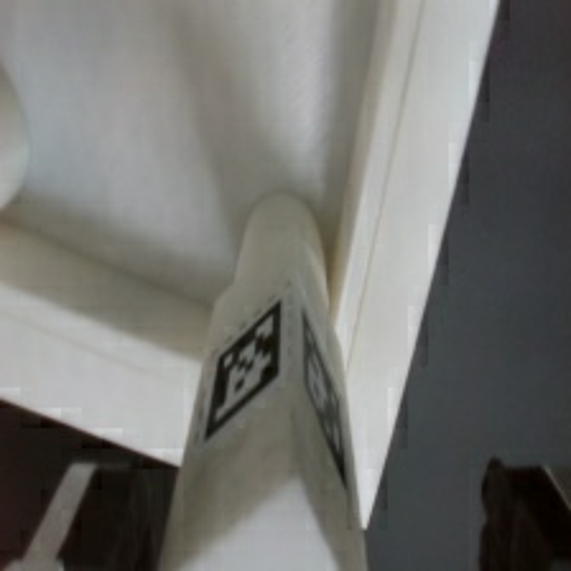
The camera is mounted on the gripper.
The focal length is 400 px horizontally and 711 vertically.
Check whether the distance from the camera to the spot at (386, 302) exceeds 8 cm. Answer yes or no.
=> yes
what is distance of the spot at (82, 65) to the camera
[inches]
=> 5.6 in
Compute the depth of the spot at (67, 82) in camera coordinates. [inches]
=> 5.7 in
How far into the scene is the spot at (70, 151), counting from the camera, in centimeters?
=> 15.0 cm
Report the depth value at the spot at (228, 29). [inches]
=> 5.5 in
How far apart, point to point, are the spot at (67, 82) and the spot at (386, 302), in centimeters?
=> 12.0 cm
